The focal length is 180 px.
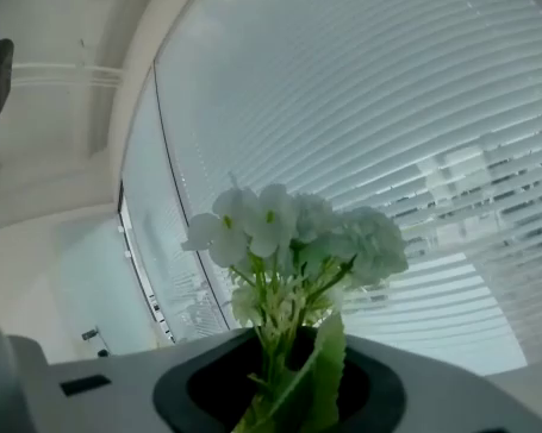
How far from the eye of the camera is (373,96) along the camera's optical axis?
23.9cm

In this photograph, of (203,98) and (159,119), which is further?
(159,119)

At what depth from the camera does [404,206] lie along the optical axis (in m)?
0.233

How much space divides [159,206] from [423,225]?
1032 millimetres

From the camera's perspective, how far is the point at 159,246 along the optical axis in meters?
0.989

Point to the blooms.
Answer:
(294, 237)

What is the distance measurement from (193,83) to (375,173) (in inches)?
26.03

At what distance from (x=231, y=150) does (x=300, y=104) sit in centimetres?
21.6

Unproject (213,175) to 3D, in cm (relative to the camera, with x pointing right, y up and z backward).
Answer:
(-16.9, 12.3, -53.0)

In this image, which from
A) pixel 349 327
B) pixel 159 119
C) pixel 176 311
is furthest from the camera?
pixel 176 311

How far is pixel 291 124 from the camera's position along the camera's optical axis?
1.127 ft

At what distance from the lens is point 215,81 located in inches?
18.87

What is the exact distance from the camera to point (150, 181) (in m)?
0.911

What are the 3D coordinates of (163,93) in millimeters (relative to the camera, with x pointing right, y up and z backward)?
(-502, 580, -718)

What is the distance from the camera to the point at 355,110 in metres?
0.262

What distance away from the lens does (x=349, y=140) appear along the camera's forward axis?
0.906ft

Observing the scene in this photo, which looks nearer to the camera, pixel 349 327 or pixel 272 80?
pixel 349 327

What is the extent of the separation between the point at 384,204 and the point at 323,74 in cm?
25.9
